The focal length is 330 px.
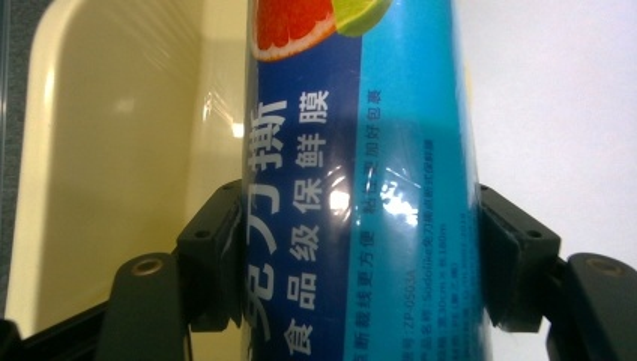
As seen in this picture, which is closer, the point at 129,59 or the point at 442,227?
the point at 442,227

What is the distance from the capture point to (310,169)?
6.7cm

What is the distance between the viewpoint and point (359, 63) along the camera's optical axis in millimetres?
67

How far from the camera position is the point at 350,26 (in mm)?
68

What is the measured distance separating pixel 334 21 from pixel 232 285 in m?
0.063

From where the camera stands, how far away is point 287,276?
0.066 m

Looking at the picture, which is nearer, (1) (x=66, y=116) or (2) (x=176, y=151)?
(1) (x=66, y=116)

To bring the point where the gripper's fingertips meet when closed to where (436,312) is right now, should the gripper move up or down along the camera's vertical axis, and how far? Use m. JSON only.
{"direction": "down", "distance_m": 0.019}

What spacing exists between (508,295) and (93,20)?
0.641 feet

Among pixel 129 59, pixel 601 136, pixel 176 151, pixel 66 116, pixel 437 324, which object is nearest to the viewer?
pixel 437 324

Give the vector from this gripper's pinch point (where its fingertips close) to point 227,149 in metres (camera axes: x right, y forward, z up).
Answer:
(-0.086, 0.163, 0.032)

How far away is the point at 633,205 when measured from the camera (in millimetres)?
321

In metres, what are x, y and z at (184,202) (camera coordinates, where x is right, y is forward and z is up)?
(-0.109, 0.266, -0.018)

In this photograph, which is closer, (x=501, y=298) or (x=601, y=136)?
(x=501, y=298)

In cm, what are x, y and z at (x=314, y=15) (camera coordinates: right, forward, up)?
(0.0, 7.0, 3.5)

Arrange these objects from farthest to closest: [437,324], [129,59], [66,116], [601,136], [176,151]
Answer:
1. [601,136]
2. [176,151]
3. [129,59]
4. [66,116]
5. [437,324]

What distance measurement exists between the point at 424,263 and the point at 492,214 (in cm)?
2.8

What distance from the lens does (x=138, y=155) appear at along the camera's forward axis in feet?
0.654

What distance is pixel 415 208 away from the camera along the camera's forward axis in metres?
0.065

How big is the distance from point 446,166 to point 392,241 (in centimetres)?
2.0

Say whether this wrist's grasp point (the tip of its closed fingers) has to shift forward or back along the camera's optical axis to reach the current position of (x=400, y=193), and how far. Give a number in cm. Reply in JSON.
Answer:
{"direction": "back", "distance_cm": 4.8}

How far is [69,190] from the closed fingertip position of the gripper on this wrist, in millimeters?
127

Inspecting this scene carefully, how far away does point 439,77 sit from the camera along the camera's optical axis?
7.0 centimetres

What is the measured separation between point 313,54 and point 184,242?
0.158 feet

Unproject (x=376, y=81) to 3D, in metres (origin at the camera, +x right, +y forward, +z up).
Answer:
(0.012, 0.067, 0.020)

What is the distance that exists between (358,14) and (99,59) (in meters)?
0.149

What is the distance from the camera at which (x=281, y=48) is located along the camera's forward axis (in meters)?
0.072
